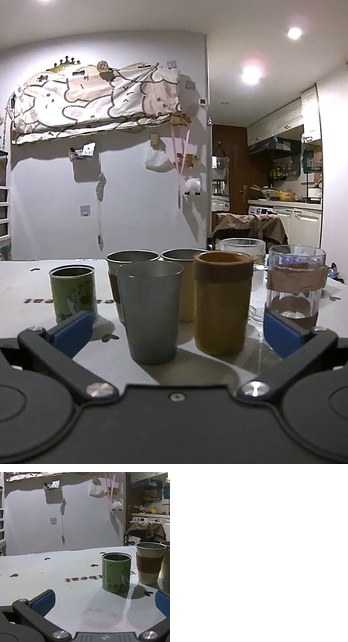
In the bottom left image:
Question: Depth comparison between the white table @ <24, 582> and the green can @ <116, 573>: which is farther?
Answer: The white table

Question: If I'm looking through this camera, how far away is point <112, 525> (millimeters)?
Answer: About 1344 mm

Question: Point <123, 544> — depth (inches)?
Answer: About 56.1 in

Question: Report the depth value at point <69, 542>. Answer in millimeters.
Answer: About 1333 mm

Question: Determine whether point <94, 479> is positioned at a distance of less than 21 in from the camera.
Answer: Nope

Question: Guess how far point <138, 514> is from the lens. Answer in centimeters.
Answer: About 303.7 cm

